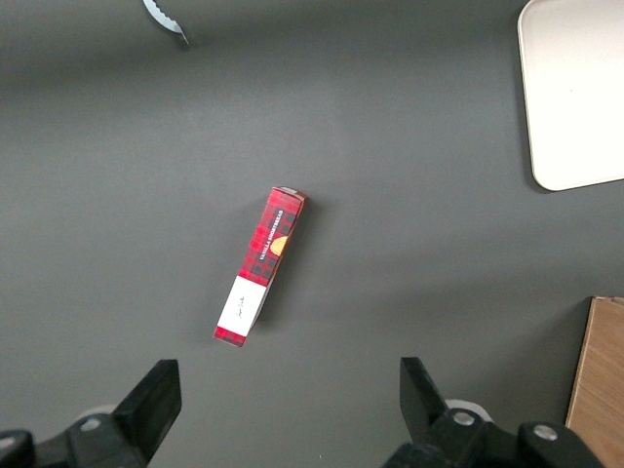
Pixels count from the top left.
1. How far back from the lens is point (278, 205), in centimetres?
47.3 centimetres
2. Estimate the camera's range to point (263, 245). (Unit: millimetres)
488 millimetres
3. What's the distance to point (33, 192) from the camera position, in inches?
22.0 inches
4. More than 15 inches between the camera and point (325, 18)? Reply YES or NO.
YES
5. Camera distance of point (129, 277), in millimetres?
575 millimetres
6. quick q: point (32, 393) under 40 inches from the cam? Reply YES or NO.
YES
